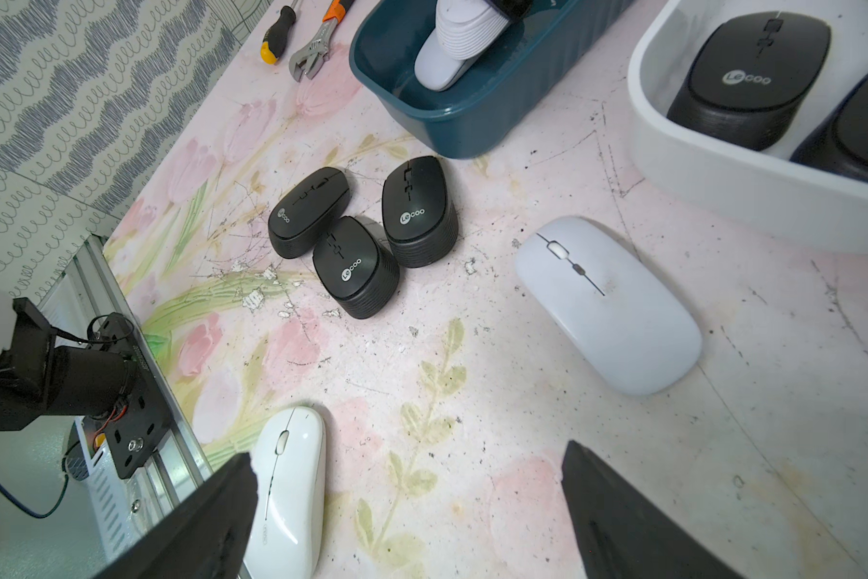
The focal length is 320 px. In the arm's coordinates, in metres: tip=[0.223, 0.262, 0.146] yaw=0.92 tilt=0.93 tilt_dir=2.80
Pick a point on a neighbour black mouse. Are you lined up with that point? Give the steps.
Neighbour black mouse: pixel (419, 212)
Spot straight below the gripper: (484, 449)
Error right in the image ≈ -0.031 m
Error up in the image ≈ 0.153 m
Image right, in the arm's axes = (cos(yaw), sin(yaw)) = (cos(0.92), sin(0.92)) = (0.606, 0.796)
Image up, in the arm's axes = (-sin(yaw), cos(yaw)) = (-0.796, 0.606)
Move = error right × image right + error up × image up = -0.031 × (0.606, 0.796) + 0.153 × (-0.796, 0.606) = (-0.141, 0.068) m
New position = tip + move = (0.223, 0.262) + (-0.141, 0.068) = (0.082, 0.330) m
Distance to move = √((-0.141)² + 0.068²) = 0.157 m
Lined up (within 0.02 m)? 0.157 ≥ 0.02, so no
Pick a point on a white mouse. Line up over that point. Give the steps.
White mouse: pixel (631, 328)
Spot straight below the gripper: (484, 449)
Error right in the image ≈ 0.089 m
Error up in the image ≈ 0.059 m
Image right, in the arm's axes = (cos(yaw), sin(yaw)) = (cos(0.92), sin(0.92)) = (0.606, 0.796)
Image up, in the arm's axes = (-sin(yaw), cos(yaw)) = (-0.796, 0.606)
Move = error right × image right + error up × image up = 0.089 × (0.606, 0.796) + 0.059 × (-0.796, 0.606) = (0.007, 0.107) m
New position = tip + move = (0.223, 0.262) + (0.007, 0.107) = (0.230, 0.369) m
Distance to move = √(0.007² + 0.107²) = 0.107 m
Already lined up (within 0.02 m)? 0.107 ≥ 0.02, so no
